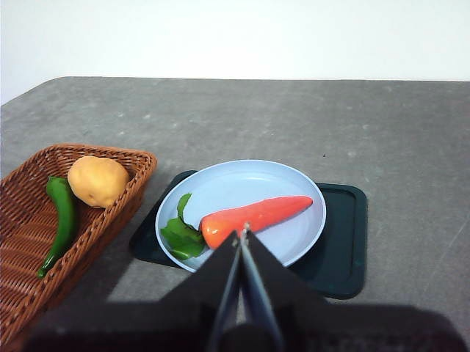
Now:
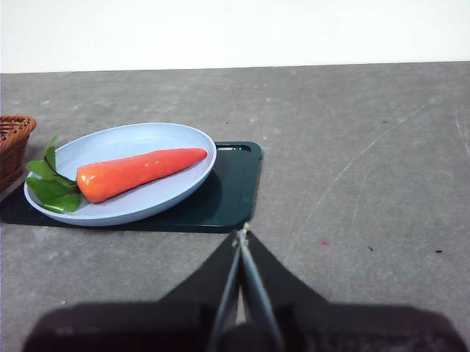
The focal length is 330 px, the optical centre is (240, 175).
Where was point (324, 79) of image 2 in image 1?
[426, 101]
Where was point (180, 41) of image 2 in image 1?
[270, 53]
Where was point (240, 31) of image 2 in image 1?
[334, 44]
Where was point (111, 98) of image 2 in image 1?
[205, 115]
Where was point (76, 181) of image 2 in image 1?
[201, 231]
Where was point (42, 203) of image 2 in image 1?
[171, 248]
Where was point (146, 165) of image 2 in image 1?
[260, 216]
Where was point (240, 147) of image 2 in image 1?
[343, 193]
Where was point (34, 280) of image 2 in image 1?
hidden
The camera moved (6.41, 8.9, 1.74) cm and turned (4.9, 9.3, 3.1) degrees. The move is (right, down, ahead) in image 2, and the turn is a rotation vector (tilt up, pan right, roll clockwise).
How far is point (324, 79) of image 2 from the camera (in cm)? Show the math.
Same point in image 1: (426, 101)
Lens distortion: small
Corrected for the turn = (426, 101) rotated by (-4.9, -9.3, -3.1) degrees = (356, 127)
Parallax in y = 127 - 79 = 48 px
Pixels from centre = 127 - 175 = -48 px
Depth = (focal length * move down - pixels from centre * move ahead) / parallax = (330 * 8.9 - (-48) * 1.74) / 48 = (2937 - (-83.52)) / 48 = 3020.52 / 48 = 62.9 cm
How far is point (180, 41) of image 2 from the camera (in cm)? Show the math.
Same point in image 1: (270, 53)
Lens distortion: small
Corrected for the turn = (270, 53) rotated by (-4.9, -9.3, -3.1) degrees = (211, 84)
Parallax in y = 84 - 41 = 43 px
Pixels from centre = 84 - 175 = -91 px
Depth = (focal length * move down - pixels from centre * move ahead) / parallax = (330 * 8.9 - (-91) * 1.74) / 43 = (2937 - (-158.34)) / 43 = 3095.34 / 43 = 72.0 cm
